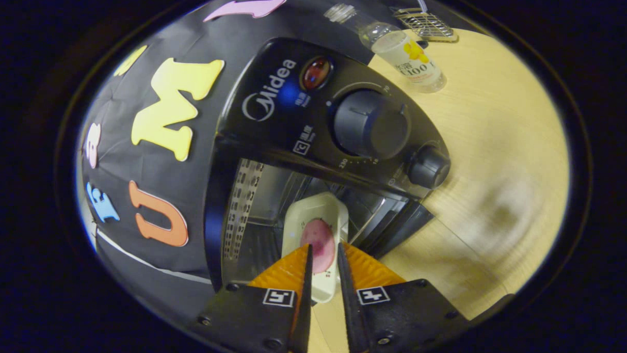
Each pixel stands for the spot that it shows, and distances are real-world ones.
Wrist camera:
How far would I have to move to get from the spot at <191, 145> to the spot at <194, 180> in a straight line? 12.4 centimetres.
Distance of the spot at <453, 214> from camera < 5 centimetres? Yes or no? No.
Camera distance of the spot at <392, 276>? 7.2 centimetres.
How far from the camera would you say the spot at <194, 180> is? 41.7 centimetres.
